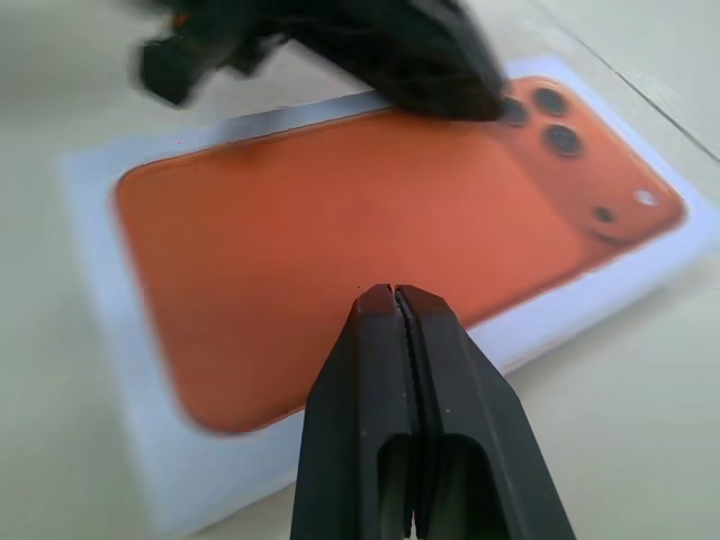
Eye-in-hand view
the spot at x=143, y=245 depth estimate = 10.4 cm
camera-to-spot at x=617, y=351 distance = 14.7 cm
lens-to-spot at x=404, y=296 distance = 8.4 cm
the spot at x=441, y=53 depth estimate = 13.8 cm
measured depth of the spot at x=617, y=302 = 12.5 cm
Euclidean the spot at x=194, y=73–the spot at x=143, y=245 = 4.8 cm
